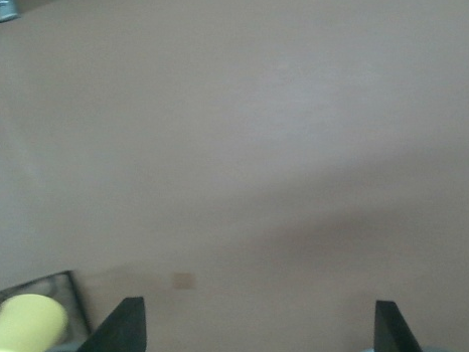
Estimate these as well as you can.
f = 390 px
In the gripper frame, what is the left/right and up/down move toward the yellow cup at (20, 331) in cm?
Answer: 29.6cm to the left, 16.2cm down
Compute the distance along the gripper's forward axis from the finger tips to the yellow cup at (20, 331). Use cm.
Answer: 26.6cm
